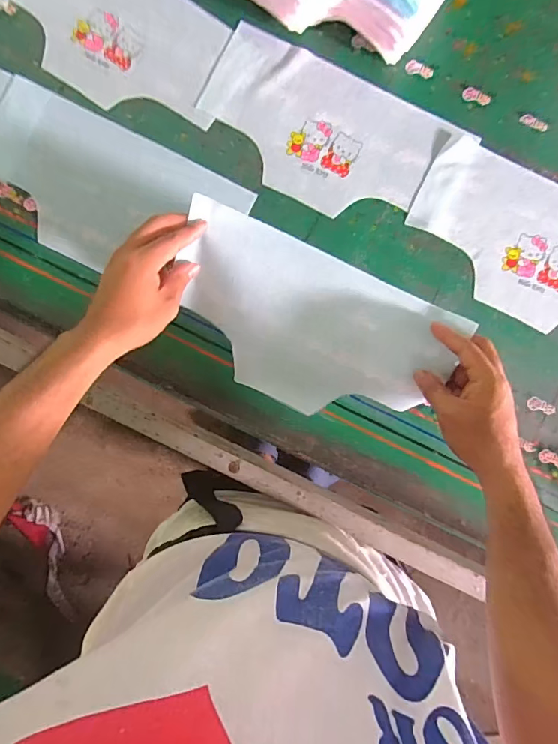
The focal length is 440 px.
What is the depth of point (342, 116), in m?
0.523
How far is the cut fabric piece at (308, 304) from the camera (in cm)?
48.3
